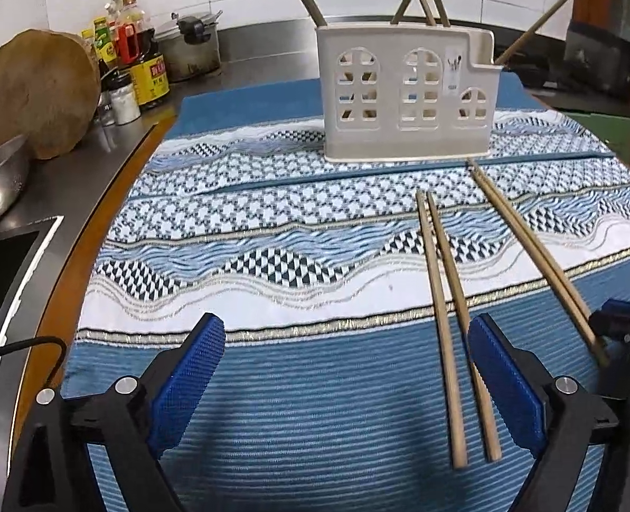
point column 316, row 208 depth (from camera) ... 0.291 m.
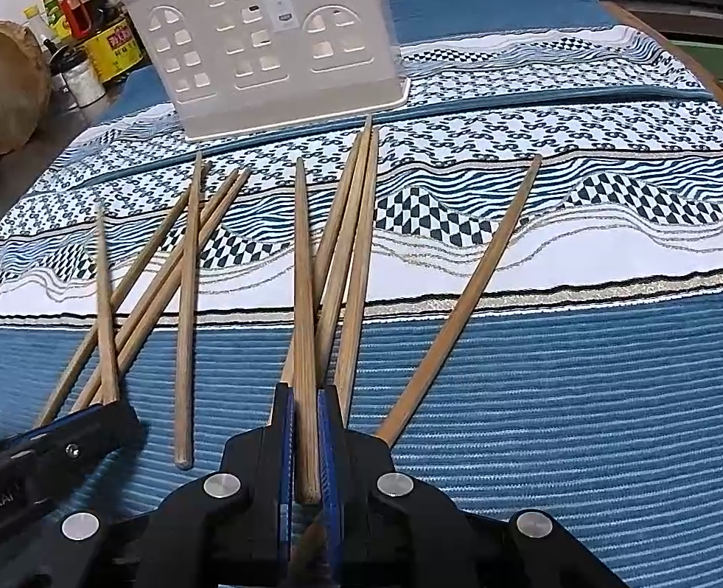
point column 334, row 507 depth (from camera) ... 0.074 m.
